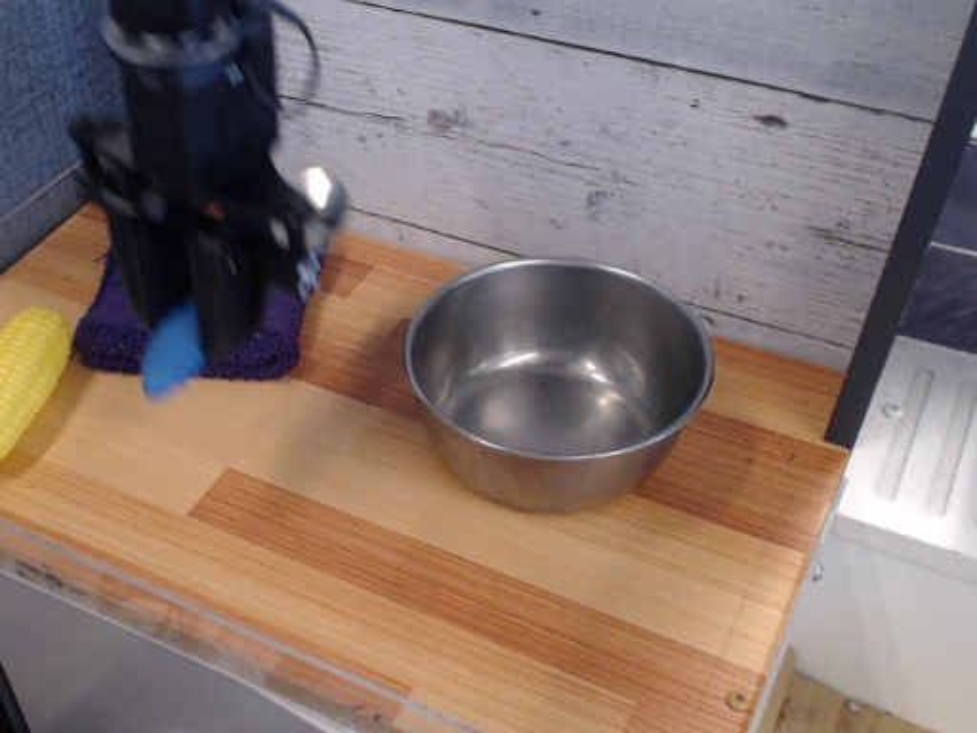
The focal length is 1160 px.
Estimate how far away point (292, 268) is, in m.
0.375
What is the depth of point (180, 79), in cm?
34.7
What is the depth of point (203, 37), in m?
0.342
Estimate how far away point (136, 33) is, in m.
0.344
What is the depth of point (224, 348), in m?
0.409
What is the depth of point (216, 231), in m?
0.380
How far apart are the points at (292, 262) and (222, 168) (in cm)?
3.9
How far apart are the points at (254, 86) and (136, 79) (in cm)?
3.9
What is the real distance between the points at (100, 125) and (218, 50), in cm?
7.5
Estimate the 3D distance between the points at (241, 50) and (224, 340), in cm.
9.7
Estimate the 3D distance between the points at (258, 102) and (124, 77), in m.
0.045
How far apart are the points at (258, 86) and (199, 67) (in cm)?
3.7
